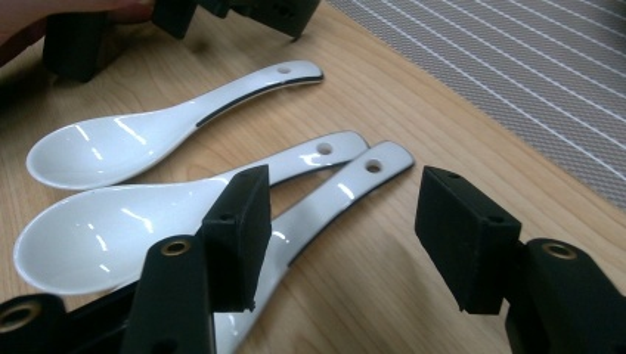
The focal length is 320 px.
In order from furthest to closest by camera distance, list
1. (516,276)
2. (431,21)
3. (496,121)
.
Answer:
(431,21) → (496,121) → (516,276)

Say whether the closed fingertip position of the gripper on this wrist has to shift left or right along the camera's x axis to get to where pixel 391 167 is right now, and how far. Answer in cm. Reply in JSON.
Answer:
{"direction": "right", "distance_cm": 2.3}

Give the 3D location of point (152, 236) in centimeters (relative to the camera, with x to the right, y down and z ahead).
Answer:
(-6.1, 2.3, 12.2)

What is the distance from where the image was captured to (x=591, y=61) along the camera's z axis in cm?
15.5

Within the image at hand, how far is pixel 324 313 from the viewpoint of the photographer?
11.2 cm

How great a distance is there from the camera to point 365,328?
108 mm

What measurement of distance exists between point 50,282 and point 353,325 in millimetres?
105

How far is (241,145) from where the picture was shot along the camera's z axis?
0.503 feet

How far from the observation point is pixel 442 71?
0.163 meters

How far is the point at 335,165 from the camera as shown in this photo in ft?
0.436

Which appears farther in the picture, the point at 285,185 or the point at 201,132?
the point at 201,132

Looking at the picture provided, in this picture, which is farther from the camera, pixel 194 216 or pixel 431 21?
pixel 431 21

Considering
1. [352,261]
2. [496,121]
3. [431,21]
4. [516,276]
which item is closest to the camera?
[516,276]

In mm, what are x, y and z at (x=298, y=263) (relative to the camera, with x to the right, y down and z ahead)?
(-5, 33, 121)

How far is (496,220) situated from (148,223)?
11.8cm

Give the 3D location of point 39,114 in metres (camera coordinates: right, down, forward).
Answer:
(-0.155, -0.035, 0.180)

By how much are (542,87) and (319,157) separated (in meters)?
0.113

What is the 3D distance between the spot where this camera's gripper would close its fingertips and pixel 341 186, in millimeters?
11

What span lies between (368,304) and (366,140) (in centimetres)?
7.0

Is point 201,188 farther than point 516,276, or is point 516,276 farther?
point 201,188

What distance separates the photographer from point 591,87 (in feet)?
0.483

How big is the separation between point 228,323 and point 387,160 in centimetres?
8.4

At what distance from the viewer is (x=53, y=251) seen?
116 mm

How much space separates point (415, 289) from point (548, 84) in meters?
0.119

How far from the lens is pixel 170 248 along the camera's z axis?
0.066m

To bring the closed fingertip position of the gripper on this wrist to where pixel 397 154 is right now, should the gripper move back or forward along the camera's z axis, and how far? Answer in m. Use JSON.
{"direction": "forward", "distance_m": 0.021}

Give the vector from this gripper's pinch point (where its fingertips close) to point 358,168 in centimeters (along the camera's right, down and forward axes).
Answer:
(0.9, -1.0, 1.5)
